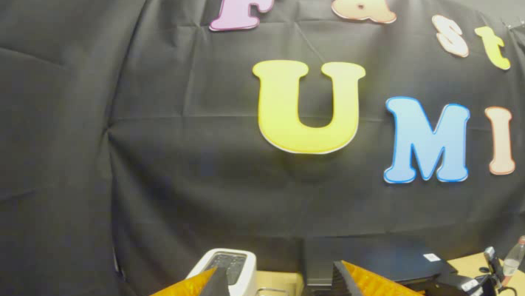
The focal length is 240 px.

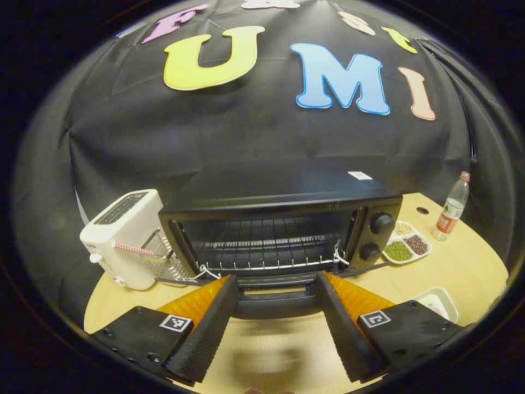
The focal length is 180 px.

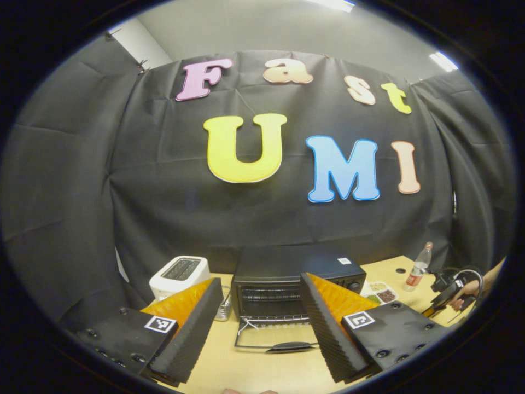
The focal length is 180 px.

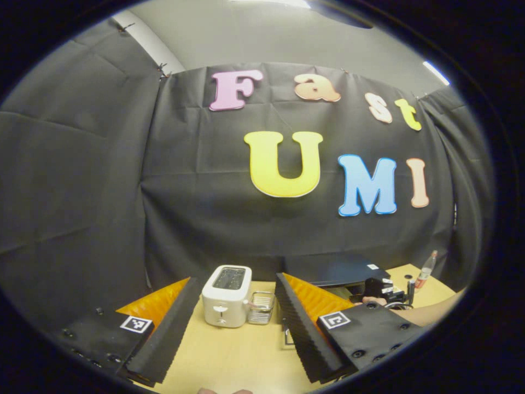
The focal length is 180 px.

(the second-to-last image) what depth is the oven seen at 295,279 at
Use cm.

Looking through the camera, the oven seen at 295,279 is about 37.2 centimeters away.

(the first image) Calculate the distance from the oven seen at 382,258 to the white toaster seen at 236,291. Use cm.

The straight-line distance between the oven seen at 382,258 and the white toaster seen at 236,291 is 33.5 centimeters.

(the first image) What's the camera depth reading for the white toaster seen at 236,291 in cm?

As far as I can tell, the white toaster seen at 236,291 is 37.7 centimeters from the camera.

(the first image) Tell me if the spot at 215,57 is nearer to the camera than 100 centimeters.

Yes

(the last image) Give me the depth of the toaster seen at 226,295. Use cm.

As far as I can tell, the toaster seen at 226,295 is 39.4 centimeters from the camera.

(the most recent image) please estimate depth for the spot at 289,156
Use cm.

Along the camera's viewing axis, the spot at 289,156 is 75.7 centimeters out.

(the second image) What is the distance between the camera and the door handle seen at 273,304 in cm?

Seen from the camera, the door handle seen at 273,304 lies at a depth of 12.8 centimeters.

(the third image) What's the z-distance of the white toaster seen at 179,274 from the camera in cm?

The camera is separated from the white toaster seen at 179,274 by 42.7 centimeters.

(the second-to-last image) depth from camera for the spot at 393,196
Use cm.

From the lens, the spot at 393,196 is about 68.5 centimeters away.

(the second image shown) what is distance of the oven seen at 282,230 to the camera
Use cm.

The distance between the lens and the oven seen at 282,230 is 36.7 centimeters.

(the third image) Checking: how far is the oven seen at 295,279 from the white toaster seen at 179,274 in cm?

The distance of the oven seen at 295,279 from the white toaster seen at 179,274 is about 33.4 centimeters.

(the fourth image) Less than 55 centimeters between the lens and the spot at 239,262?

No

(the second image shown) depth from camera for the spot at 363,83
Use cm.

As far as I can tell, the spot at 363,83 is 38.7 centimeters from the camera.

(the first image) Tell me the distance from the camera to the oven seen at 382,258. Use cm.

The oven seen at 382,258 sits 43.4 centimeters from the camera.

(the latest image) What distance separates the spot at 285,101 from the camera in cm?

As far as I can tell, the spot at 285,101 is 75.4 centimeters from the camera.

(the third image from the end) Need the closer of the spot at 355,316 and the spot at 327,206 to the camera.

Out of the spot at 355,316 and the spot at 327,206, closest to the camera is the spot at 355,316.

